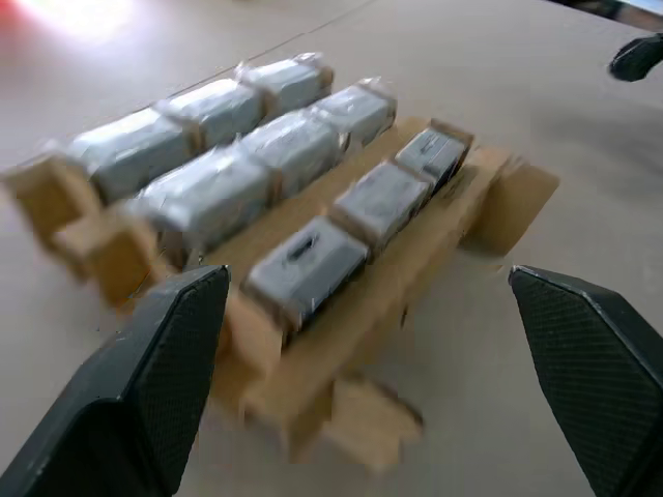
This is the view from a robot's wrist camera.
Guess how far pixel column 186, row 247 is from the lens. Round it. Roughly 14 centimeters
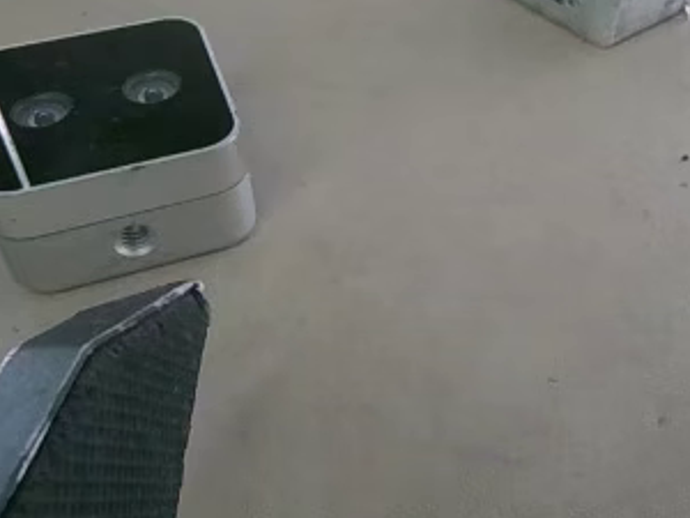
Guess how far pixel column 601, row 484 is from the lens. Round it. Roughly 12 centimeters
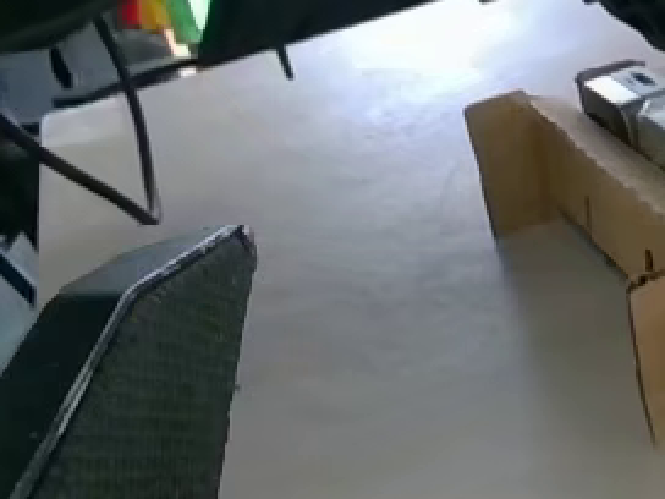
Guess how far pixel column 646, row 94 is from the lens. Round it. Roughly 31 centimeters
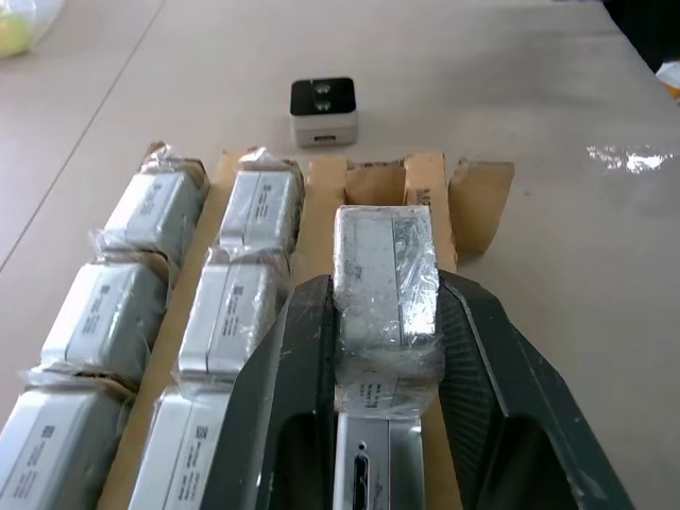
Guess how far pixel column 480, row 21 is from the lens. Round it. Roughly 33 centimeters
